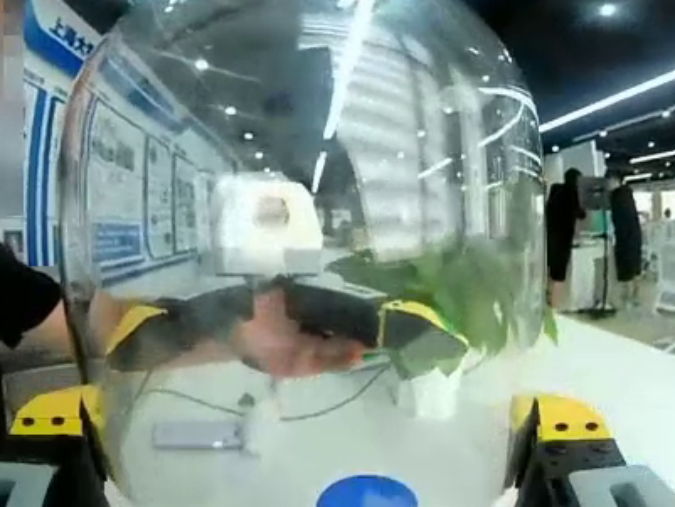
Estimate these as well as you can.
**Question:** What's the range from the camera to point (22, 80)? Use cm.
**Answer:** 117.3 cm.

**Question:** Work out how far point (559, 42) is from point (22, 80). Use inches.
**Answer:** 163.1 in.

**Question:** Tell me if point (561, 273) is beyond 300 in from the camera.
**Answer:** No.

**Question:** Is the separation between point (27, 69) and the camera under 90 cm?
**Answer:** No.

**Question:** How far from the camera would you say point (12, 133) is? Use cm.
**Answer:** 118.9 cm.

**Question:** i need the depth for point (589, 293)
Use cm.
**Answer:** 328.0 cm.

